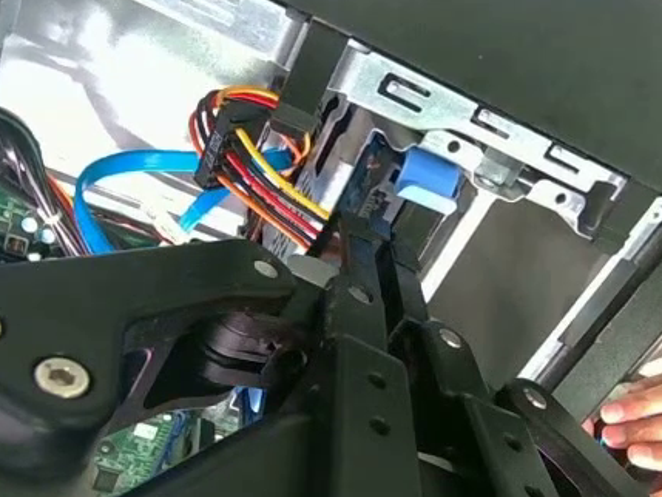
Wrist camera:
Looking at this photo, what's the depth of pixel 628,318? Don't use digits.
Seven inches

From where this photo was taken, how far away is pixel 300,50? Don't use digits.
Five inches

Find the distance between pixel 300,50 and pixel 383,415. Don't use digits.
Three inches

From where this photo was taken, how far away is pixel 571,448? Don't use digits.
Four inches

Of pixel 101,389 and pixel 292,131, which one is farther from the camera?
Pixel 292,131

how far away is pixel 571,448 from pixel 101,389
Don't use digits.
Three inches

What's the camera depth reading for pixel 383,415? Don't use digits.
Three inches

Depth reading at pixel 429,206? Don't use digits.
Seven inches

